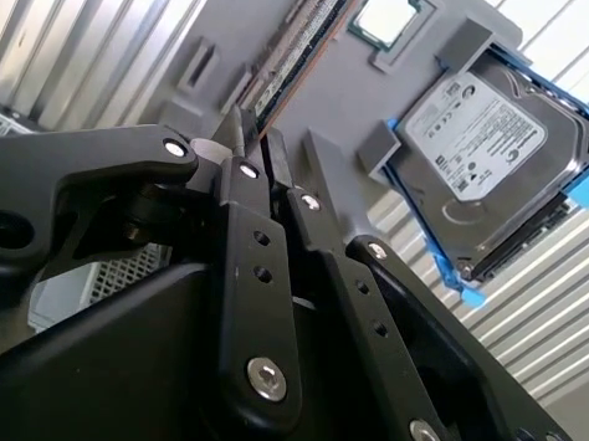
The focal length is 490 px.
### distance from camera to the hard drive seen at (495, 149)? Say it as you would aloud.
twenty-eight centimetres

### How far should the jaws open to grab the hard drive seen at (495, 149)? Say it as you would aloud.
ten centimetres

